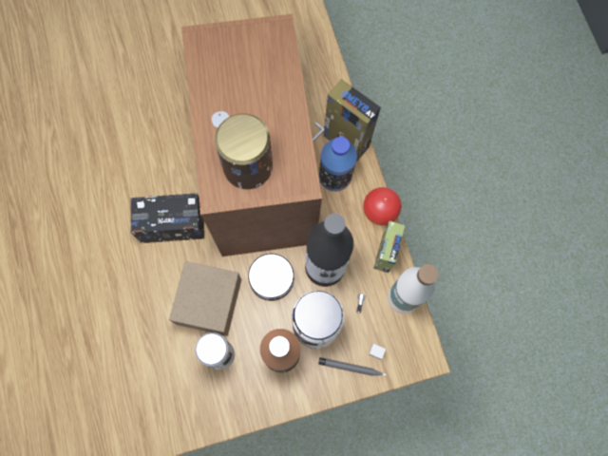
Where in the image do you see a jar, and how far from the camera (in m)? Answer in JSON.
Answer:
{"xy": [317, 319], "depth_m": 1.013}

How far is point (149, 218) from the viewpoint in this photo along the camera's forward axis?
1.122 metres

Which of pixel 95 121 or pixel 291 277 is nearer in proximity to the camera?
pixel 291 277

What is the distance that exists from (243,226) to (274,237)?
4.25 inches

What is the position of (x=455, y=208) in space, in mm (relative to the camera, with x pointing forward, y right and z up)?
(2023, 491, 63)

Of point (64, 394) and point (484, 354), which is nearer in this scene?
point (64, 394)

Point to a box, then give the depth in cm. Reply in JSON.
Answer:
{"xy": [205, 298], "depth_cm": 109.1}

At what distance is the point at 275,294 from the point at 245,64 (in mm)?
408

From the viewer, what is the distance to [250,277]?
1140 mm

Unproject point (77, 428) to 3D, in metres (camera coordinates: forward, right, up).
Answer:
(1.099, -0.399, -0.354)

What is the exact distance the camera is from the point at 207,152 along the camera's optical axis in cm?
94.2

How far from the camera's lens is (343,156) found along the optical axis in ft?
3.601

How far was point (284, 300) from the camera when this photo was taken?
3.822ft

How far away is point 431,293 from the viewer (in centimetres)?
102.3

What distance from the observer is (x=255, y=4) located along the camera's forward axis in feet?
4.377

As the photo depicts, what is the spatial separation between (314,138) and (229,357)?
0.466 metres

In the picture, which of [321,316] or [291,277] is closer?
[321,316]

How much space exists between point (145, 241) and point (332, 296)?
15.28 inches

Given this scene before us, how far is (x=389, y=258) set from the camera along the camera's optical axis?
109.7 centimetres
